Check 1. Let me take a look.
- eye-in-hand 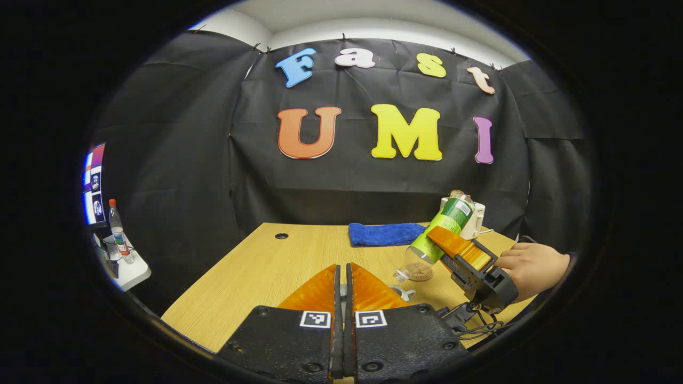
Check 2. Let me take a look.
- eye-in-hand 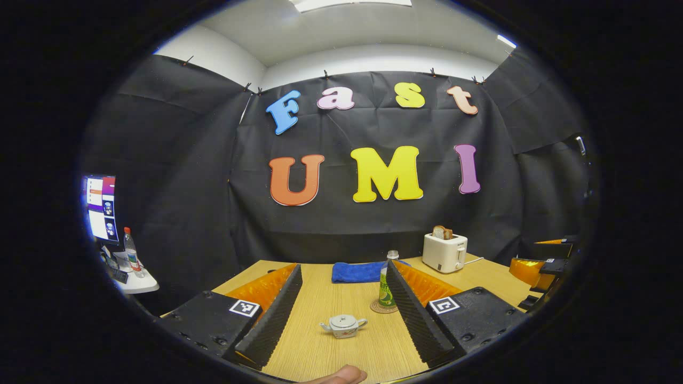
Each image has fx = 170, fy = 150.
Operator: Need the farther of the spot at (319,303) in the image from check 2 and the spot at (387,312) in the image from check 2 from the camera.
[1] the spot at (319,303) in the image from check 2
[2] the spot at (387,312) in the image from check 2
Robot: [1]
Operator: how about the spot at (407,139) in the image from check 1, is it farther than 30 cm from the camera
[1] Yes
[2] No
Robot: [1]
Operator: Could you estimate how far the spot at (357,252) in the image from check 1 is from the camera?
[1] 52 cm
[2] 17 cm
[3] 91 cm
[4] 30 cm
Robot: [1]
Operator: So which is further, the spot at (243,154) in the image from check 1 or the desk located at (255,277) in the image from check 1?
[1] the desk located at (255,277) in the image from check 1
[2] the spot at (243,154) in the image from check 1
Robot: [2]
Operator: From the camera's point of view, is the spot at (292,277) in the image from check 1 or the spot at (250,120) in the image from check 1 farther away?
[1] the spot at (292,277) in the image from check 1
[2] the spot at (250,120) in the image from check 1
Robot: [2]
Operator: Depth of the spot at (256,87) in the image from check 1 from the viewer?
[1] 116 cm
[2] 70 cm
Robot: [2]
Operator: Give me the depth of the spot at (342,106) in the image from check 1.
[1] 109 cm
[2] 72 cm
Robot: [2]
